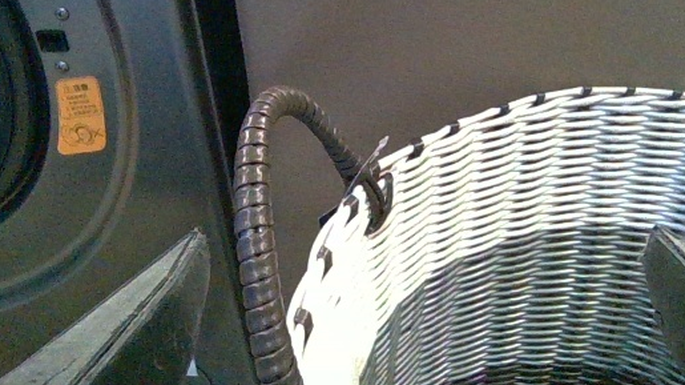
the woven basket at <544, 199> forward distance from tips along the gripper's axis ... 23.6 centimetres
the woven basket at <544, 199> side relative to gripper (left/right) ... right
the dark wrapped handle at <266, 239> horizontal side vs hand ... left
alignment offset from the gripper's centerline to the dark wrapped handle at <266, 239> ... left 3.9 centimetres, then down 3.8 centimetres
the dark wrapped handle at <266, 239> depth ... 15.7 centimetres
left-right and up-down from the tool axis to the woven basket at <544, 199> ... right 12.0 centimetres, then down 17.5 centimetres
